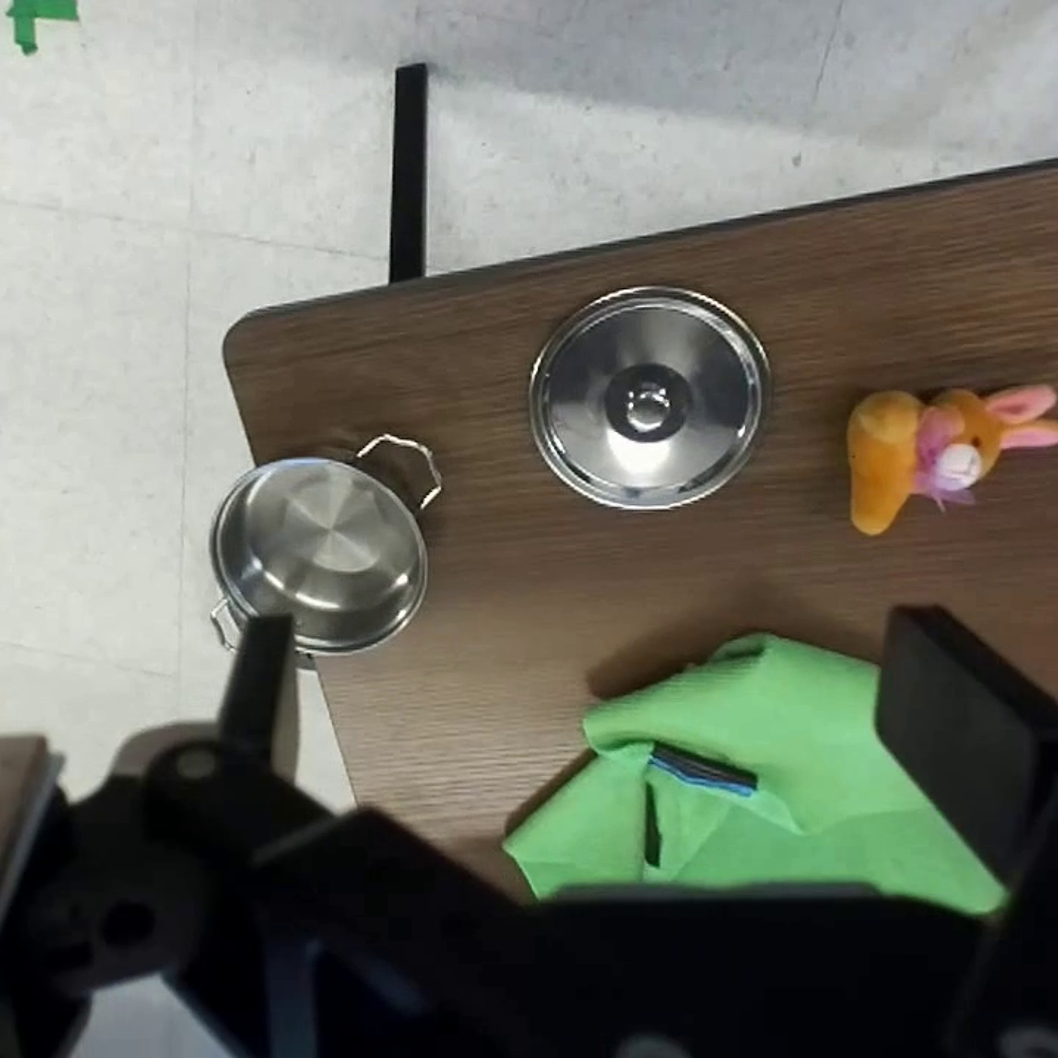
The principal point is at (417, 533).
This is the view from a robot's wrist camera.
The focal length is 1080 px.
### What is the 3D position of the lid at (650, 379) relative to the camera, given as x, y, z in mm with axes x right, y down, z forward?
(100, -62, 447)

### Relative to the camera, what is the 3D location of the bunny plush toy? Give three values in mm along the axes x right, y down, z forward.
(189, -31, 397)

